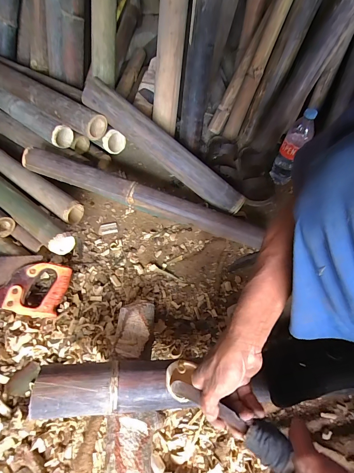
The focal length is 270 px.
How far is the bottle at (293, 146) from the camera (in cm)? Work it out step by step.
Edges: (314, 108), (274, 182)
Actual size ~ 25.0 cm
Apparent size = sqrt((314 - 274)**2 + (182 - 108)**2) = 84 px
Depth = focal length * actual size / apparent size = 270 * 25.0 / 84 = 80.4 cm
